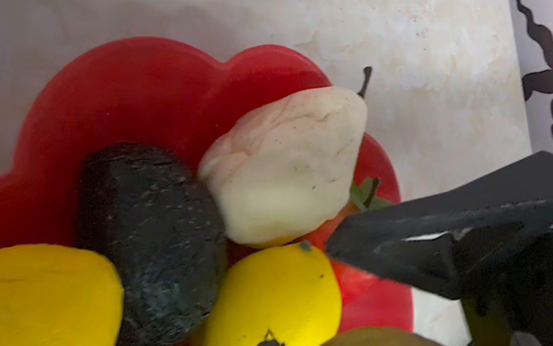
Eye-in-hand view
Q1. Which has the larger depth value, the spot at pixel (476,74) or the spot at pixel (481,193)?
[A] the spot at pixel (481,193) [B] the spot at pixel (476,74)
A1. [B]

Q2. Is the gap between the camera and the spot at pixel (26,299) smaller than 0.097 meters?
[A] No [B] Yes
A2. [A]

Q3. Taking depth into account, what's the distance between the spot at pixel (322,319) and the spot at pixel (359,49)?
[A] 0.119 meters [B] 0.383 meters [C] 0.214 meters [D] 0.688 meters
A3. [C]

Q4. closest to cam between the spot at pixel (359,49) and the spot at pixel (322,319)?
[A] the spot at pixel (359,49) [B] the spot at pixel (322,319)
A4. [B]

